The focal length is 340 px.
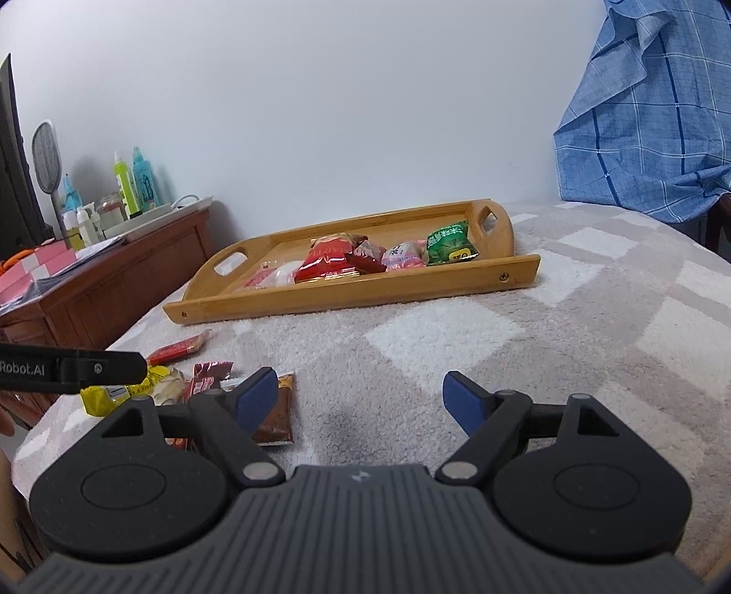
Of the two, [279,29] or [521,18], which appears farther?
[279,29]

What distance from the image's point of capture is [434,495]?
0.050 meters

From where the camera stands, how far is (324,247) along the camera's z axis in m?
0.330

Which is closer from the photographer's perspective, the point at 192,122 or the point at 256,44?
the point at 256,44

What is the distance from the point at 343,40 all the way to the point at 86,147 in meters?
0.902

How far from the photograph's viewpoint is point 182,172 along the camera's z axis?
0.776 m

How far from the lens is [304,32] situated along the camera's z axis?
582 mm

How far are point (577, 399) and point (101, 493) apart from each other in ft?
0.376

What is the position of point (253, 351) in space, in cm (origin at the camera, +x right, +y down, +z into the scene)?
(-8.9, 5.0, 27.0)

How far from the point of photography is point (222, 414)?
0.257 ft

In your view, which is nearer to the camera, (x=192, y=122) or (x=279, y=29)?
(x=279, y=29)

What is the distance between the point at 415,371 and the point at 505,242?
0.480ft

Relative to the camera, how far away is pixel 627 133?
49.5cm

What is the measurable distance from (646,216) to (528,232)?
262 mm

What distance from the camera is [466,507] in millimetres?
46

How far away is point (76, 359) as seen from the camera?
122mm

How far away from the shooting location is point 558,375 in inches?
6.79

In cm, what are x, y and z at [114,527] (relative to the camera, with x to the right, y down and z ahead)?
(-3.9, 3.8, 3.3)

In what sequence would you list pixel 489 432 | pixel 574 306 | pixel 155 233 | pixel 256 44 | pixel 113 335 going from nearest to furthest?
pixel 489 432 < pixel 574 306 < pixel 113 335 < pixel 155 233 < pixel 256 44

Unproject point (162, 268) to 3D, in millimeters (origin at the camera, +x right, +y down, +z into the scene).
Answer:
(-386, -42, 585)

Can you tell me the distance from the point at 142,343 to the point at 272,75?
2.030 feet

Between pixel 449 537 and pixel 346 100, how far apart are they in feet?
2.453

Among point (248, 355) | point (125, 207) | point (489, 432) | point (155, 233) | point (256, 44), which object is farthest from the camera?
point (125, 207)
